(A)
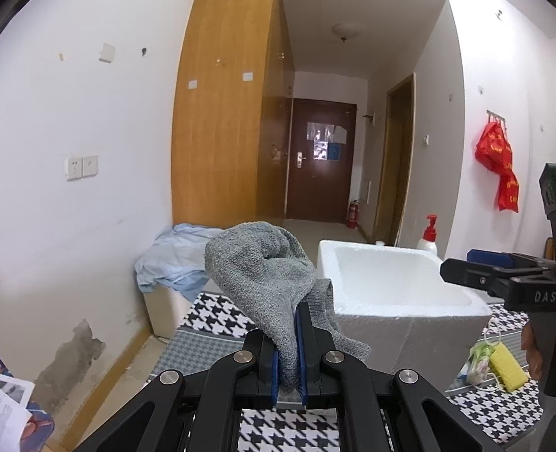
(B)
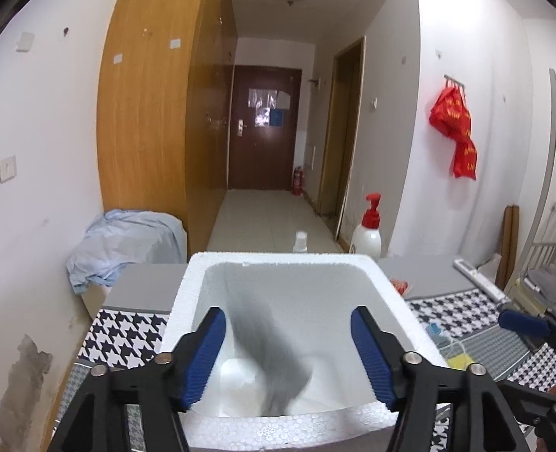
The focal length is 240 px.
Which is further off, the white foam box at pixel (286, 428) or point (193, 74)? point (193, 74)
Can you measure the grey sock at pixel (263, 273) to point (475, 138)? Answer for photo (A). 170 centimeters
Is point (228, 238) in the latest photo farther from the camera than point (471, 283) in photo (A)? yes
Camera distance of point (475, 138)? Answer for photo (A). 107 centimeters
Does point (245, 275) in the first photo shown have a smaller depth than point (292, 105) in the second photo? yes
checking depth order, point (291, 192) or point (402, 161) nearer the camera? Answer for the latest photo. point (402, 161)
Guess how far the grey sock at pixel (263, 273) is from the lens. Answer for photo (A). 11 centimeters
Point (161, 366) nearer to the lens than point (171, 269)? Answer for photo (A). yes
